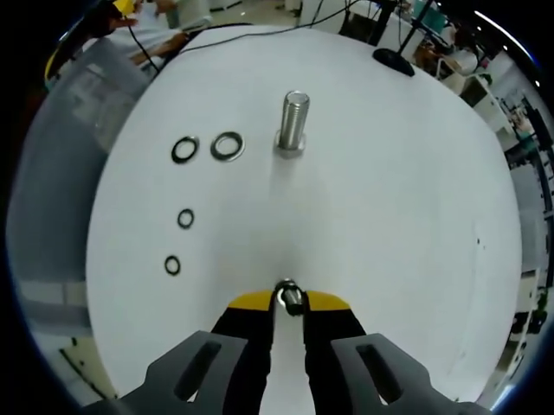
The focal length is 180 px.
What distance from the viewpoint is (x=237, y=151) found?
17.0 cm

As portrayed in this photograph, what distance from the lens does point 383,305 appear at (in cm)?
14.3

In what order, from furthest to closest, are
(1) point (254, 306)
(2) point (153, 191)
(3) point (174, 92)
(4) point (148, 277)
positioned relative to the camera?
(3) point (174, 92)
(2) point (153, 191)
(4) point (148, 277)
(1) point (254, 306)

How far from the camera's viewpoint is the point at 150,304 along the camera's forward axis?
0.127 metres

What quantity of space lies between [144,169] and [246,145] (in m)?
0.120

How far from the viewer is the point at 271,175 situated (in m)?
0.166

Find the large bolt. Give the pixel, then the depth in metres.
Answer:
[294, 120], 0.127 metres

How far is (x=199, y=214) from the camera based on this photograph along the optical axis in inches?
6.01

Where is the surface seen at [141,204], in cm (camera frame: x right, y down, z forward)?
(-14.8, -0.7, 15.0)

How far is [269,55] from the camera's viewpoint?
0.724 ft

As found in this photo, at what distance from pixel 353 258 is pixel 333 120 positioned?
0.498ft

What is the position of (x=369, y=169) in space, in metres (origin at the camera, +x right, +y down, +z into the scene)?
(0.091, -0.045, 0.177)

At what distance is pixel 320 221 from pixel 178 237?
0.423ft

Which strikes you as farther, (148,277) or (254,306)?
(148,277)

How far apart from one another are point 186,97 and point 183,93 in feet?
0.046

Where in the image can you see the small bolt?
(289, 294)

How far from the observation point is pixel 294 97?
0.369 ft

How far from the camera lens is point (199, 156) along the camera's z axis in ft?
0.546
